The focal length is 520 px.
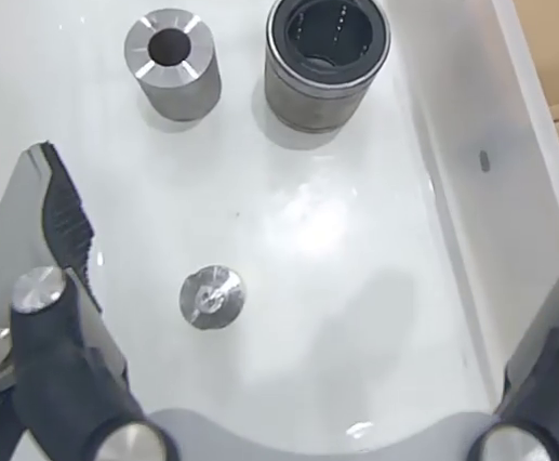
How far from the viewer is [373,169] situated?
0.27 meters

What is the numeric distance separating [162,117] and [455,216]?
159 mm

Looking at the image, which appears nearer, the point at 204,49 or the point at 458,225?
the point at 204,49

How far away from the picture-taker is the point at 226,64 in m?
0.27

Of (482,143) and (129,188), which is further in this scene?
(129,188)

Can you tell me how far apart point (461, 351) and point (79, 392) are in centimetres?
21.9

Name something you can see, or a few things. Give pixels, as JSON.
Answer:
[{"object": "clear tray", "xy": [323, 219]}]

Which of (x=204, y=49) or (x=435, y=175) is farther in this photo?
(x=435, y=175)

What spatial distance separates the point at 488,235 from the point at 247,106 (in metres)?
0.14

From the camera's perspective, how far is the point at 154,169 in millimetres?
266

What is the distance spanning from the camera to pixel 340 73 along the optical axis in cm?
19.8

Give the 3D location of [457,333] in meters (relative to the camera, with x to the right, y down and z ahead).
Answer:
(0.087, 0.051, 0.263)

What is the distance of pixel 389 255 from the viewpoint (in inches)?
10.46

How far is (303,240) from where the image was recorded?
265mm

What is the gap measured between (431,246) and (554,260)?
0.281 feet

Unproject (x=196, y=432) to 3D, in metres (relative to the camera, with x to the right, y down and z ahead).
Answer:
(-0.010, 0.023, 0.070)

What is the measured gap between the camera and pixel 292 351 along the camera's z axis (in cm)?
26.1

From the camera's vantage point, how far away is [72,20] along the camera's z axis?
0.27 metres
